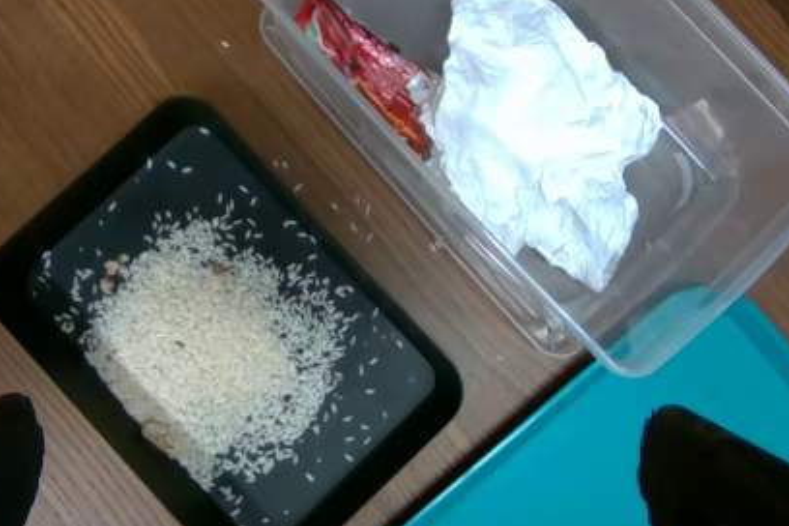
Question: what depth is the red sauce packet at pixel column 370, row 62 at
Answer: roughly 42.8 cm

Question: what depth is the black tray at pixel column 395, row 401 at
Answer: roughly 42.5 cm

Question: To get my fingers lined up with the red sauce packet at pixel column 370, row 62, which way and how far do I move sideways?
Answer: right by 1.7 cm

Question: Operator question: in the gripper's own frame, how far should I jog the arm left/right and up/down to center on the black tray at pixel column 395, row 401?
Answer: right by 3.4 cm; down by 23.1 cm

